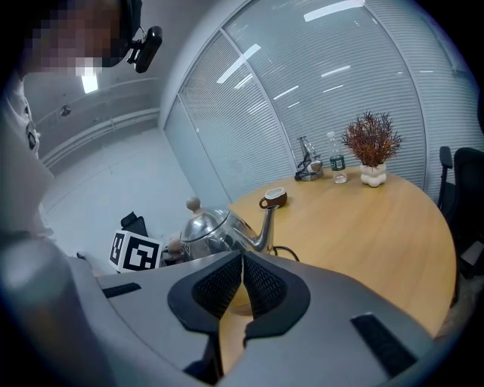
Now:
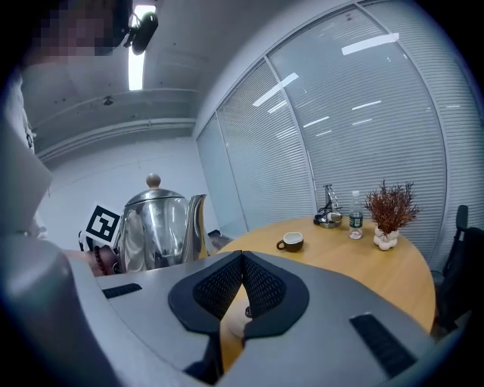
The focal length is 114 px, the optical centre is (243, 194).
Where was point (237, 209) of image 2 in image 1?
[220, 189]
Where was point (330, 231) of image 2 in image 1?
[313, 183]
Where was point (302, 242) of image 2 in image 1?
[285, 195]
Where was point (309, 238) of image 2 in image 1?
[293, 192]
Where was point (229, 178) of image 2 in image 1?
[204, 160]
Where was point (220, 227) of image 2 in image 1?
hidden
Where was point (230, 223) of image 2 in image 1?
[216, 206]
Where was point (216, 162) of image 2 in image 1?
[188, 147]
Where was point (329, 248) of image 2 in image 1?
[315, 196]
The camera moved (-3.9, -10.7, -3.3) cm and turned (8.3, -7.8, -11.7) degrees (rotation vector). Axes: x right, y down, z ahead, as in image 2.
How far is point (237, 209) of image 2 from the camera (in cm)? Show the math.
In image 1: (220, 189)
Lens distortion: small
Without the rotation = (220, 189) rotated by (-8.3, 7.8, 11.7) degrees = (236, 202)
Disparity in y = 202 − 209 = -7 px, too small to triangulate
Estimated depth ≈ 180.6 cm
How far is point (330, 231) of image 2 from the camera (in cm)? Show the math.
In image 1: (313, 183)
Lens distortion: too large to triangulate
Estimated depth ≈ 52.4 cm
